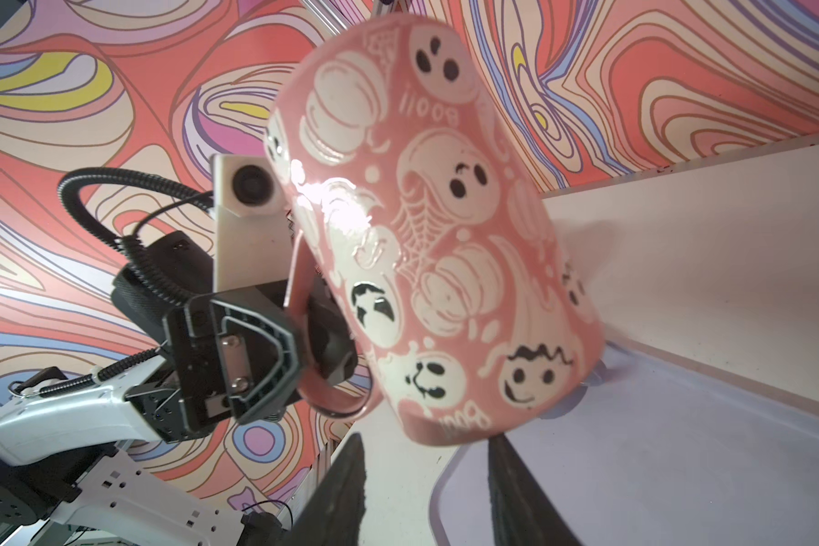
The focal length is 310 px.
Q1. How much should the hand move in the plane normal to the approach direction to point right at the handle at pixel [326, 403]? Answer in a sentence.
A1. To line the gripper up with the handle at pixel [326, 403] in its own frame, it should move 4.2 cm to the left and 2.6 cm down.

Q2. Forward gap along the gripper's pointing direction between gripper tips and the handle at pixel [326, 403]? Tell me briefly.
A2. Around 4.0 cm forward.

